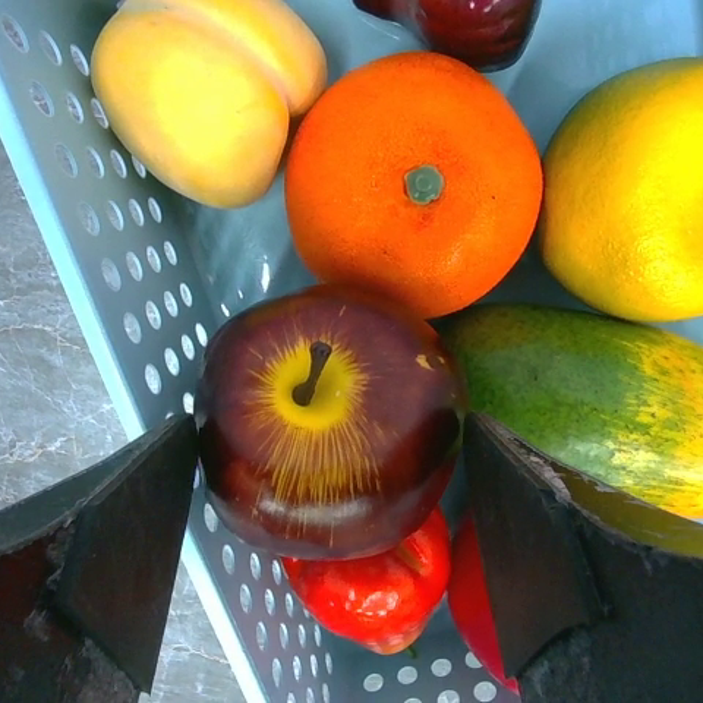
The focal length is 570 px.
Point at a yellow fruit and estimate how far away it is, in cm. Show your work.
Location: (668, 218)
Opposite edges: (667, 60), (667, 320)
Size in the image = 320 - 60 = 260 px
True size ≈ 7.3 cm
Depth = focal length · true size / size in the image = 570 · 7.3 / 260 = 16.0 cm
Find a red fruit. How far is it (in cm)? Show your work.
Location: (378, 599)
Opposite edges: (312, 615), (448, 569)
Size in the image = √((448 - 312)² + (615 - 569)²) = 144 px
True size ≈ 4.7 cm
Depth = focal length · true size / size in the image = 570 · 4.7 / 144 = 18.6 cm
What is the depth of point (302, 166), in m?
0.160
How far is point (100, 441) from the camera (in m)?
0.236
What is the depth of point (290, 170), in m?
0.164
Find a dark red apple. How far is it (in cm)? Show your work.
Location: (330, 406)
Opposite edges: (303, 559), (350, 290)
Size in the image = √((350 - 303)² + (559 - 290)²) = 273 px
True size ≈ 6.5 cm
Depth = focal length · true size / size in the image = 570 · 6.5 / 273 = 13.6 cm
